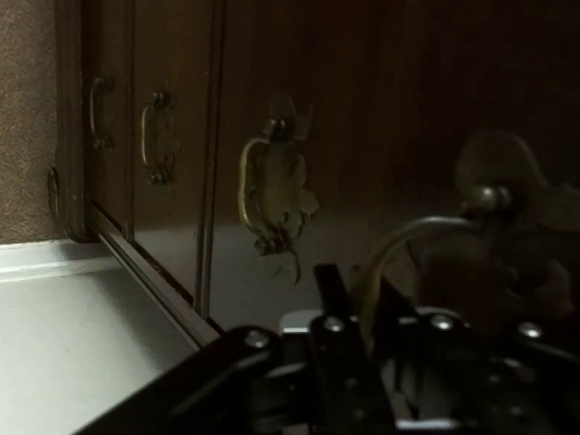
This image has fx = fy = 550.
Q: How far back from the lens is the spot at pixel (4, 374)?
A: Somewhere near 0.484 metres.
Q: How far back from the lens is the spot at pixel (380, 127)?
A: Somewhere near 0.216 metres.
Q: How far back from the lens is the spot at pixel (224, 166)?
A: Somewhere near 0.340 metres.
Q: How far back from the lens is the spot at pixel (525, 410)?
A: Somewhere near 0.091 metres.
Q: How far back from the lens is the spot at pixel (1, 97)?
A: Somewhere near 0.673 metres.
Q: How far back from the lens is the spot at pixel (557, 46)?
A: Somewhere near 0.149 metres.
